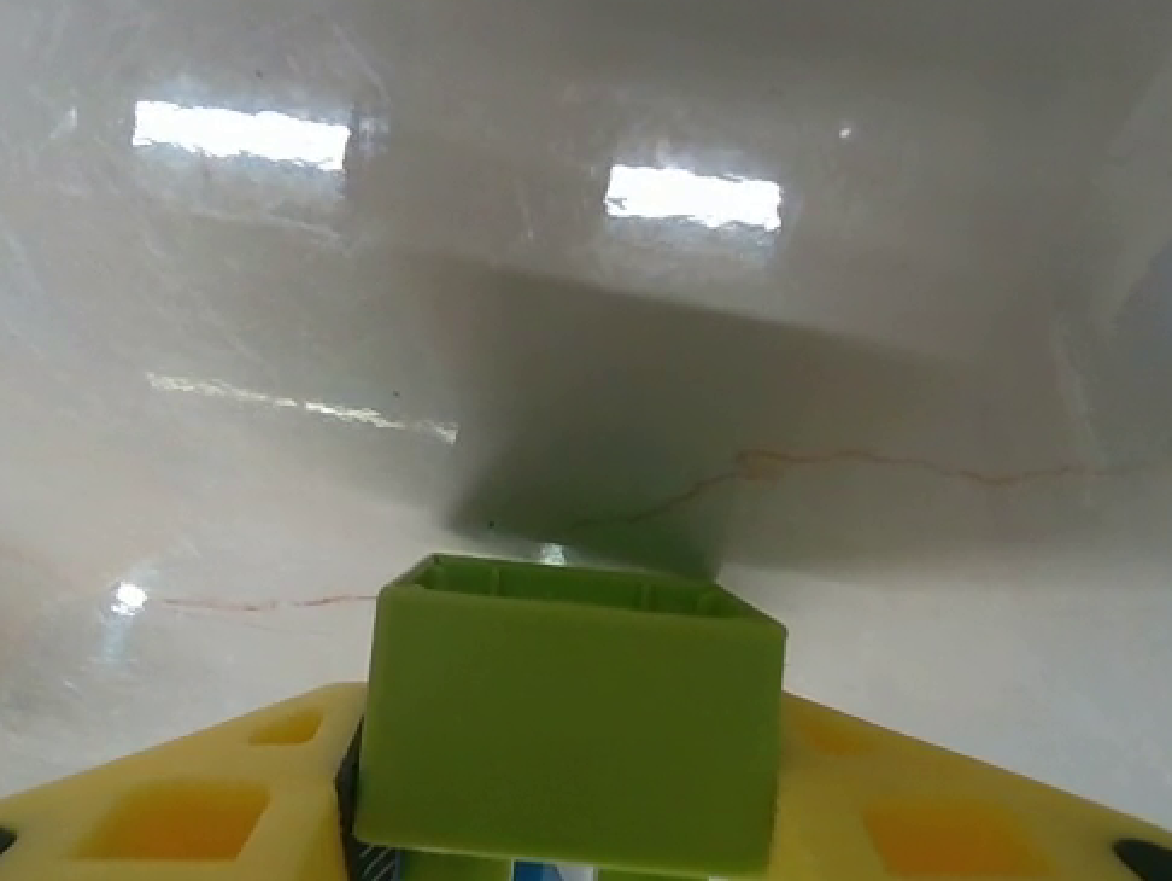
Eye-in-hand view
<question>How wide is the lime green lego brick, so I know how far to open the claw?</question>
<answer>3.2 cm</answer>
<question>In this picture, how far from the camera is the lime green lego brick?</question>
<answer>7.2 cm</answer>
